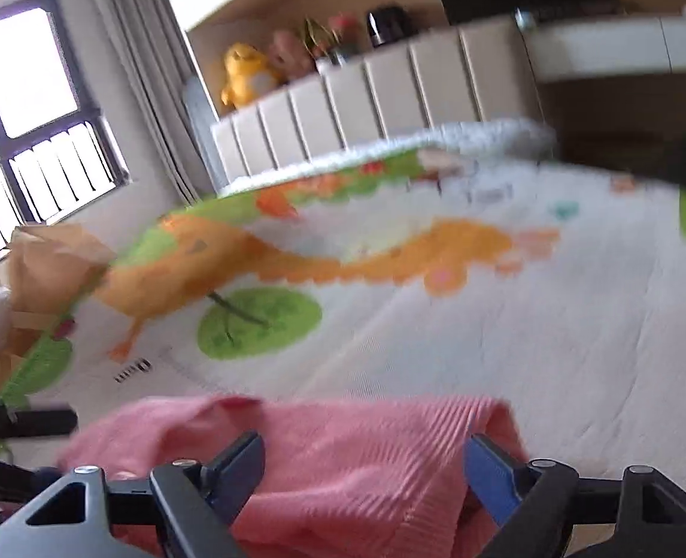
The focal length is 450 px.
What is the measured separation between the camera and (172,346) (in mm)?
482

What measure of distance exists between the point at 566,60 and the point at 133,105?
227.1cm

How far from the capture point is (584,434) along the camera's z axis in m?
0.220

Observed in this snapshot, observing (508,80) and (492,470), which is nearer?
(492,470)

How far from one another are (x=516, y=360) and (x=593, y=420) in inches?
3.20

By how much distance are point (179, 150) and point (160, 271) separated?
218.0cm

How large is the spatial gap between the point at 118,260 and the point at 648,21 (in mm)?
1449

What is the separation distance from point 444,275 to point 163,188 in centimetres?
241.6

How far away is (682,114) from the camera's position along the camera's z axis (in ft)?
3.977

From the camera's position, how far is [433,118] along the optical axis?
1393 mm

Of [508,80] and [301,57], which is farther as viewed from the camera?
[301,57]

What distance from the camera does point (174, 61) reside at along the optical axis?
2418 mm

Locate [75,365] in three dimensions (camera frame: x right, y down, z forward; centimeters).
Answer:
(-31.1, 9.0, 45.1)

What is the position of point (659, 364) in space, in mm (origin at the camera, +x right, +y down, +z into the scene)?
(207, 49, 239)

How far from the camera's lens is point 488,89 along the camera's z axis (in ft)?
4.095

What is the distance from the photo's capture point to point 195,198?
257.2 cm

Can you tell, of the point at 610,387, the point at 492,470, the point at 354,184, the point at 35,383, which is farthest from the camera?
the point at 354,184

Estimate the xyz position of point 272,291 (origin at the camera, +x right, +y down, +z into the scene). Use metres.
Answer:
(-0.086, 0.015, 0.551)

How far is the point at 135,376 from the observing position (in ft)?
1.448

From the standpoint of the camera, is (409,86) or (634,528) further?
(409,86)

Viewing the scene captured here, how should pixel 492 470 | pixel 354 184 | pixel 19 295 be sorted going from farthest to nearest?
pixel 354 184, pixel 19 295, pixel 492 470

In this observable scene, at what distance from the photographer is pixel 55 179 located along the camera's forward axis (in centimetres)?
215.1

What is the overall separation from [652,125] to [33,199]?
9.582ft
